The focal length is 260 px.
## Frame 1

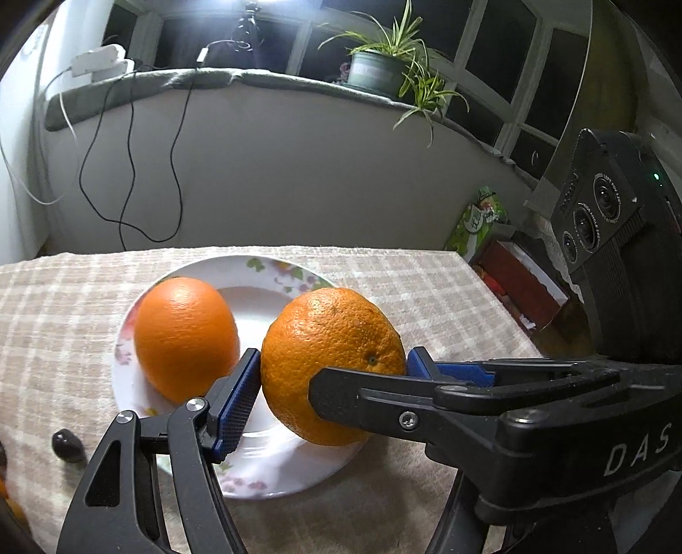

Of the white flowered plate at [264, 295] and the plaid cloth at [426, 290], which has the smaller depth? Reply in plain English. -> It looks like the white flowered plate is nearer.
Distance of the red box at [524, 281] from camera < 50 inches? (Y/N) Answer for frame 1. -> Y.
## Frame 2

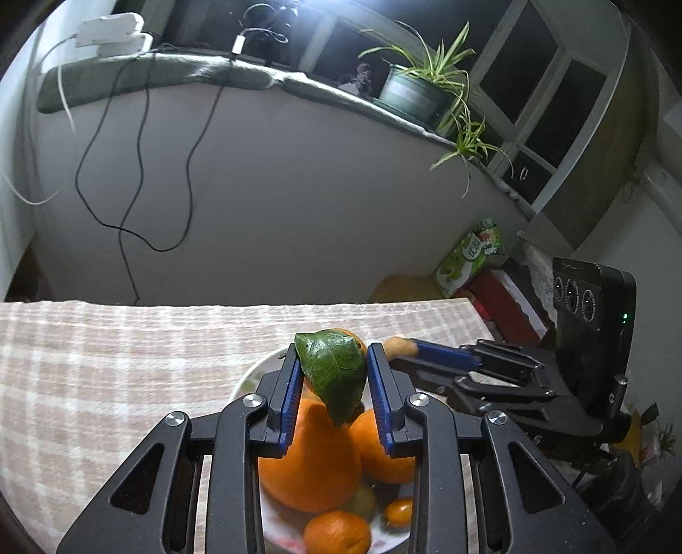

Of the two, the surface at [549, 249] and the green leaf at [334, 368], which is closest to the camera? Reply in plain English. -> The green leaf at [334, 368], I think.
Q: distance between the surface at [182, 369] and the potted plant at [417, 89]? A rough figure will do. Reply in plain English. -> My estimate is 24 inches.
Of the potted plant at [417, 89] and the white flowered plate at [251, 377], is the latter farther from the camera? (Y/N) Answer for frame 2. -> N.
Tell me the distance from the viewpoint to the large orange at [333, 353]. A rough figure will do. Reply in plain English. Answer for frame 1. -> Around 4 inches.
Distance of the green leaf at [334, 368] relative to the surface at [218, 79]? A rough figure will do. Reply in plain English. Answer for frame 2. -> Looks like 16 inches.
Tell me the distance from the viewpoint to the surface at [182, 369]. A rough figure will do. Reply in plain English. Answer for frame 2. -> The surface at [182, 369] sits about 7 inches away.
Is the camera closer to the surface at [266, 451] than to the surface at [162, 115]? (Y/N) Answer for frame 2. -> Y.
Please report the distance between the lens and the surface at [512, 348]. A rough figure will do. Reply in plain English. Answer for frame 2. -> Around 7 inches.
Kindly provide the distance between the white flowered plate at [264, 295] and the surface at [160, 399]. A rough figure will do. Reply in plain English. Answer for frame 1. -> roughly 5 inches
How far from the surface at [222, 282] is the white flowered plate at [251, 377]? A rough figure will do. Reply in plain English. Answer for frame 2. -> It's about 18 inches.
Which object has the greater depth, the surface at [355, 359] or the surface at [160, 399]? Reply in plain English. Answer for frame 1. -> The surface at [160, 399], by depth.
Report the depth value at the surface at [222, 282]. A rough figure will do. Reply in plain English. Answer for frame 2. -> Maybe 23 inches.
